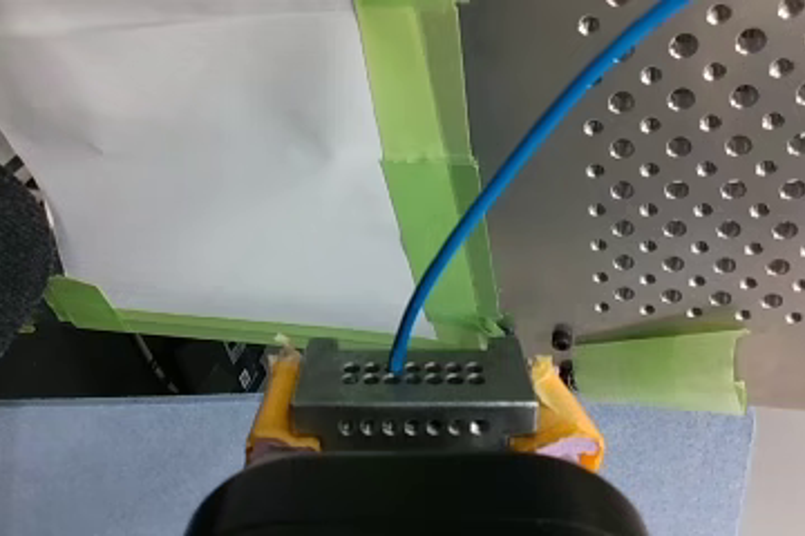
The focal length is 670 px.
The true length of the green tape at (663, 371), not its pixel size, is 7cm.
